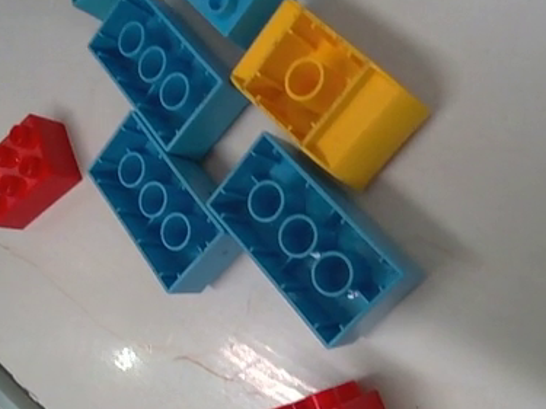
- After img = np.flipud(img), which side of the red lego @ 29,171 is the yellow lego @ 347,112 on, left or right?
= right
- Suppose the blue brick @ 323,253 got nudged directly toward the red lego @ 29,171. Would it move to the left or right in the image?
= left
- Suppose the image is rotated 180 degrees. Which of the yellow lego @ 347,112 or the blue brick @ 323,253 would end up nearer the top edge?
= the blue brick
